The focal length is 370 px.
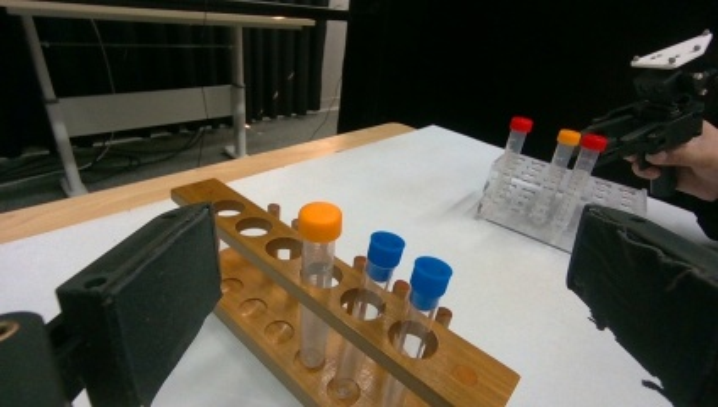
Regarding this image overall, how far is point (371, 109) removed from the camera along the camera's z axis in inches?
66.64

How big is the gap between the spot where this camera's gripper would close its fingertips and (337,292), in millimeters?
86

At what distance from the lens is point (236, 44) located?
1.666 metres

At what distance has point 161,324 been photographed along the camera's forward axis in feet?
0.218

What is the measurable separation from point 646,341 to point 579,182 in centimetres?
36.1

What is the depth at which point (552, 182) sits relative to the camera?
406mm

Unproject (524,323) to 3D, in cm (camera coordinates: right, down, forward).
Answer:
(13.8, 9.9, 30.6)

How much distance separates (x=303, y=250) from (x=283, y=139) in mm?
2213

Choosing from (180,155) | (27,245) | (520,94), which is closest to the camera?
(27,245)

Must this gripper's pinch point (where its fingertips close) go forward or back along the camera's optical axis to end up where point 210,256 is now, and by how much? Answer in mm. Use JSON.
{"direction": "back", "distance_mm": 31}

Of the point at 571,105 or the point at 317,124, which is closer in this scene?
the point at 571,105

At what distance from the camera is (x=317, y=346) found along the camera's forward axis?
0.219 meters

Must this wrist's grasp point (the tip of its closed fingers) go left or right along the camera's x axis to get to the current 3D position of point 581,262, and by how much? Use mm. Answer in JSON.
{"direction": "right", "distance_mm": 41}

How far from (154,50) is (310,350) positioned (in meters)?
1.985

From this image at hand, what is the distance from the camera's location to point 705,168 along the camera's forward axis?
39.5cm

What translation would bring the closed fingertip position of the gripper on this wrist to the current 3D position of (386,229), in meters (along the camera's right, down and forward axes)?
(0.021, 0.021, 0.295)

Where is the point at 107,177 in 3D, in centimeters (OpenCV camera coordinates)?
(-115.6, -12.4, 167.9)

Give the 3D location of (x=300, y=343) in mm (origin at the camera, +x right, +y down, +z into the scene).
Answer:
(-36, 85, 224)

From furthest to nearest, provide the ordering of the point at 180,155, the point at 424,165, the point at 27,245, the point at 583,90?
the point at 180,155, the point at 583,90, the point at 424,165, the point at 27,245

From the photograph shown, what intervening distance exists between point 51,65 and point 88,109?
293mm

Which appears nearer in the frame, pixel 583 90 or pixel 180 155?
pixel 583 90

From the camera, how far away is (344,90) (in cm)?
164.3

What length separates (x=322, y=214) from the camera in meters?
0.176

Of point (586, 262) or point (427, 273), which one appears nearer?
point (586, 262)

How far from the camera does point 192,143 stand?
6.943 feet

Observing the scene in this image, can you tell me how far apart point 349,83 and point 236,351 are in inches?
59.81

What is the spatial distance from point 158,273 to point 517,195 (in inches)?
16.29
